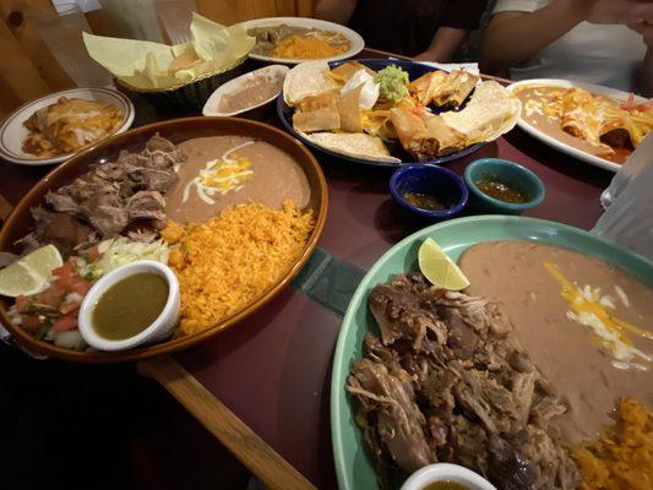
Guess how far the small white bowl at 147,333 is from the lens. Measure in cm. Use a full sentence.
As far as I can tell, the small white bowl at 147,333 is 28.5 centimetres from the camera.

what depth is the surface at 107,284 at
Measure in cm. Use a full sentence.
In camera coordinates, the surface at 107,284 has a depth of 31.5 centimetres.

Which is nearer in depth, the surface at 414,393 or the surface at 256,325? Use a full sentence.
In the comparison between the surface at 414,393 and the surface at 256,325, the closer to the camera is the surface at 414,393.

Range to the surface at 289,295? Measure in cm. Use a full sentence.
From where the picture was taken, the surface at 289,295 is about 36.0 centimetres away.

